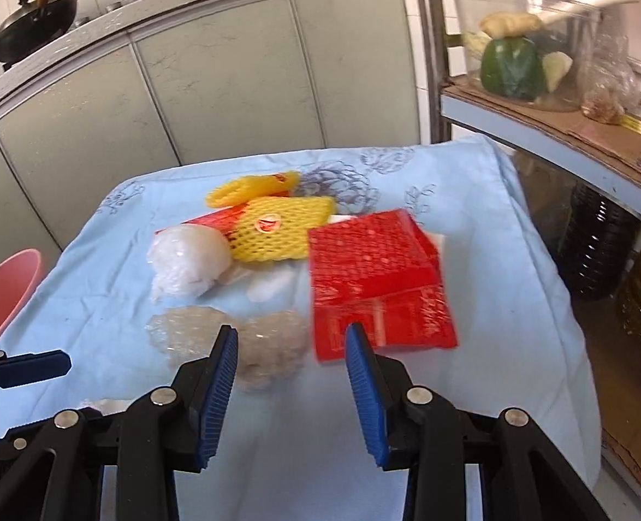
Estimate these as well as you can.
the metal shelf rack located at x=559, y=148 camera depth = 11.8 inches
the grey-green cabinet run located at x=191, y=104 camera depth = 26.7 inches
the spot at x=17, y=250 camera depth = 23.9 inches
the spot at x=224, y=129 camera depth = 29.7 inches
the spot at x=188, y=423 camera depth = 2.8 inches
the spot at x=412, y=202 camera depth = 11.7 inches
